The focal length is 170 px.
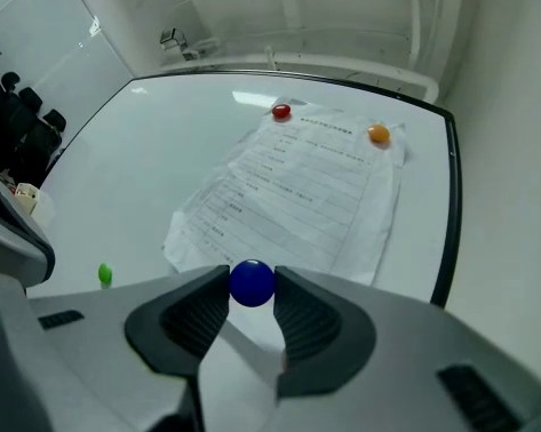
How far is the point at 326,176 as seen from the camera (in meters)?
0.190

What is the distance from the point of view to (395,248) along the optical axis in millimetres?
153

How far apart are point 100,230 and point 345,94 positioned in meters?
0.487

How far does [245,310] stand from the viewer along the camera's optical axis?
0.149m

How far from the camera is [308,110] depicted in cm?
23.4

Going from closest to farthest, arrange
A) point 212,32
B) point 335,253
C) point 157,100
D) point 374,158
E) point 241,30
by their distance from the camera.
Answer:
point 335,253, point 374,158, point 157,100, point 241,30, point 212,32

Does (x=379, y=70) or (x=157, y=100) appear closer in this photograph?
(x=157, y=100)

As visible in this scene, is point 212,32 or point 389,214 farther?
point 212,32

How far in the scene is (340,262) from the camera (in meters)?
0.157

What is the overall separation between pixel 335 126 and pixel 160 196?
0.894 ft

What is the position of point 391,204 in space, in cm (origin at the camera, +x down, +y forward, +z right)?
(-0.9, 16.7, 12.9)

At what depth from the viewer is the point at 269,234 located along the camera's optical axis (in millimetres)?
176

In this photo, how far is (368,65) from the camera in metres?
0.891

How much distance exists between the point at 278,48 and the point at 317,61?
1056mm

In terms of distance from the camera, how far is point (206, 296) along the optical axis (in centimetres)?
8.0

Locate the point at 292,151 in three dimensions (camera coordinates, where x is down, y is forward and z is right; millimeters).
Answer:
(-82, 211, 29)

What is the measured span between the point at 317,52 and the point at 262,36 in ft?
2.547

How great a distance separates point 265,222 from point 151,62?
3317 millimetres

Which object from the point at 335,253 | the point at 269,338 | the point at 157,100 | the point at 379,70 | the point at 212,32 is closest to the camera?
the point at 269,338

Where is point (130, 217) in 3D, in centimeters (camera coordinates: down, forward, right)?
(1.0, 22.0, -21.4)

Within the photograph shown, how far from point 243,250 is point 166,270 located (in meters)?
0.101

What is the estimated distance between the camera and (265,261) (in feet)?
0.546

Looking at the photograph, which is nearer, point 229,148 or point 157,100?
point 229,148
